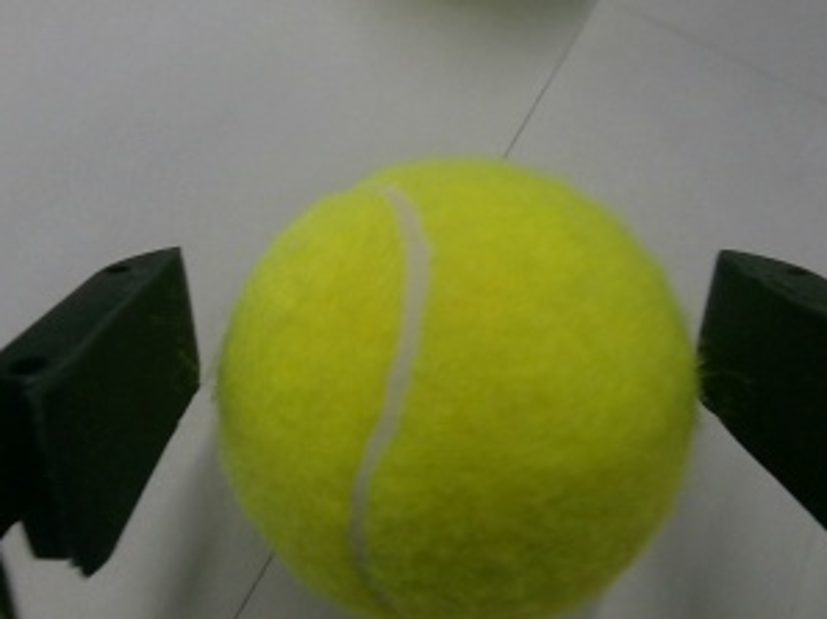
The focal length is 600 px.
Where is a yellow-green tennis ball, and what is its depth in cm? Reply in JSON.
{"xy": [453, 389], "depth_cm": 5.8}
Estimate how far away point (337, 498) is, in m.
0.061
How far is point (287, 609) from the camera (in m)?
0.106
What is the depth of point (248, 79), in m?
0.144
